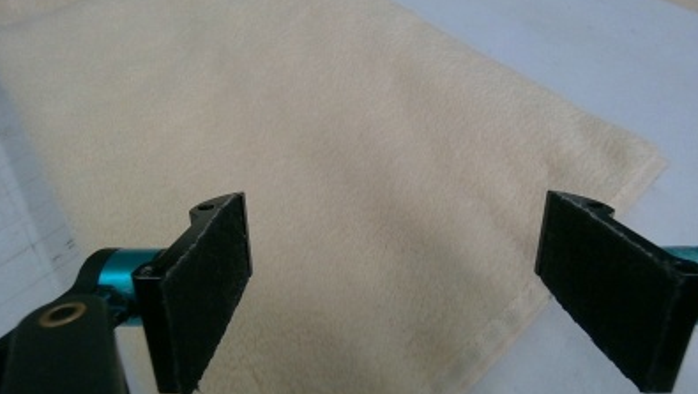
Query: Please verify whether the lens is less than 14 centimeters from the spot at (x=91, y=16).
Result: no
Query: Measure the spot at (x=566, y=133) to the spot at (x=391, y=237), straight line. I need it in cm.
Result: 10.3
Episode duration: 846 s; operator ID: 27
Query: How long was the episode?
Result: The episode lasted 846 s.
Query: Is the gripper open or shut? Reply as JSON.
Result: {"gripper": "open"}
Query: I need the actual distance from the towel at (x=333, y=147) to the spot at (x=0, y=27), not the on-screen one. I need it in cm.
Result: 23.1
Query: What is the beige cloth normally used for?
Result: Drying or wiping things
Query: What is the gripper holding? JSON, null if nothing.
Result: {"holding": null}
